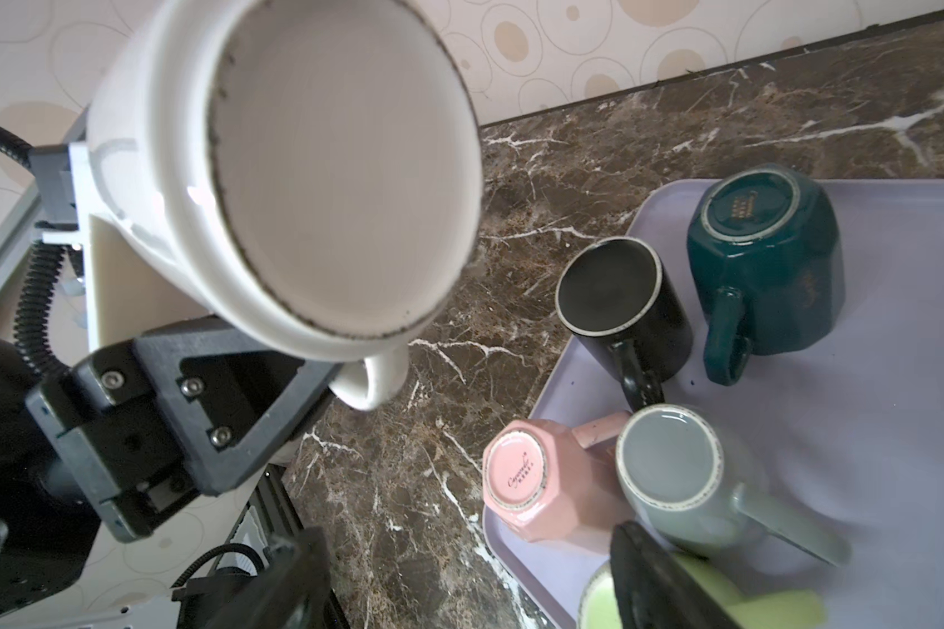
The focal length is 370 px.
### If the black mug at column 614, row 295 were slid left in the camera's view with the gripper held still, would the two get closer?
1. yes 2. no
1.

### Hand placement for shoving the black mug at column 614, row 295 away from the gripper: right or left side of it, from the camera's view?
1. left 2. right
1.

